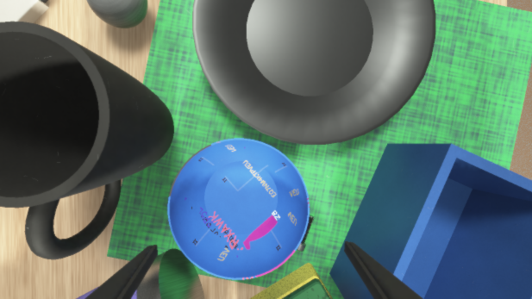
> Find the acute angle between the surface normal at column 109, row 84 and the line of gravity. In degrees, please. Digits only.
90
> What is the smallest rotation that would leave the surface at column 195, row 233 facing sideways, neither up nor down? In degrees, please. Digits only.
31
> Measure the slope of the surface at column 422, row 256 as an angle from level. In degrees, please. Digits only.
0
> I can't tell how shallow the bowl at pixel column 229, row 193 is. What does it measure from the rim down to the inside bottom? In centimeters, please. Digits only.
3.2
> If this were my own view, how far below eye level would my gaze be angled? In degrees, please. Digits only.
86
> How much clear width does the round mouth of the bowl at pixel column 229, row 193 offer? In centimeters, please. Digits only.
9.4
